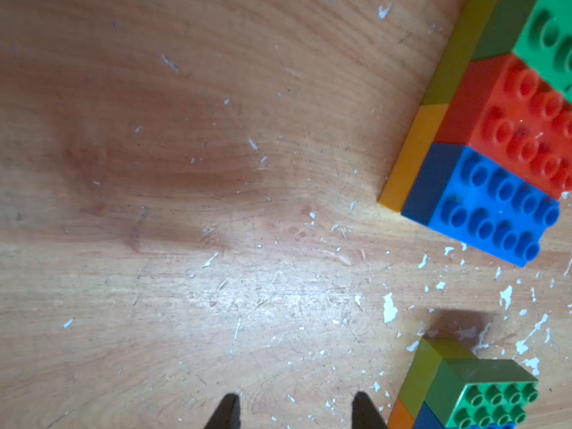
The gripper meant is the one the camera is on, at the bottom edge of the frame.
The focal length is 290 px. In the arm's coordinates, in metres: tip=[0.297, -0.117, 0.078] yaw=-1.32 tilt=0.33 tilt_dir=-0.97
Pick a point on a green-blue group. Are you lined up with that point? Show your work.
Green-blue group: pixel (470, 424)
Going straight down, the gripper lands at: (258, 306)
Gap right in the image ≈ 0.114 m
Gap up in the image ≈ -0.071 m
Image right, in the arm's axes = (cos(yaw), sin(yaw)) = (cos(-1.32), sin(-1.32)) = (0.248, -0.969)
Image up, in the arm's axes = (-sin(yaw), cos(yaw)) = (0.969, 0.248)
Move = gap right * image right + gap up * image up = 0.114 * (0.248, -0.969) + (-0.071) * (0.969, 0.248) = (-0.041, -0.128) m
Goal = tip + move = (0.297, -0.117) + (-0.041, -0.128) = (0.256, -0.245) m
Length of the move = sqrt((-0.041)^2 + (-0.128)^2) = 0.134 m
Lined up (within 0.02 m)? 0.134 >= 0.02, so no
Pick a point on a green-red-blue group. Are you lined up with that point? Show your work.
Green-red-blue group: pixel (520, 134)
Going straight down, the gripper lands at: (258, 306)
Gap right in the image ≈ 0.101 m
Gap up in the image ≈ 0.079 m
Image right, in the arm's axes = (cos(yaw), sin(yaw)) = (cos(-1.32), sin(-1.32)) = (0.248, -0.969)
Image up, in the arm's axes = (-sin(yaw), cos(yaw)) = (0.969, 0.248)
Move = gap right * image right + gap up * image up = 0.101 * (0.248, -0.969) + 0.079 * (0.969, 0.248) = (0.102, -0.078) m
Goal = tip + move = (0.297, -0.117) + (0.102, -0.078) = (0.399, -0.195) m
Length of the move = sqrt(0.102^2 + (-0.078)^2) = 0.128 m
Lined up (within 0.02 m)? 0.128 >= 0.02, so no
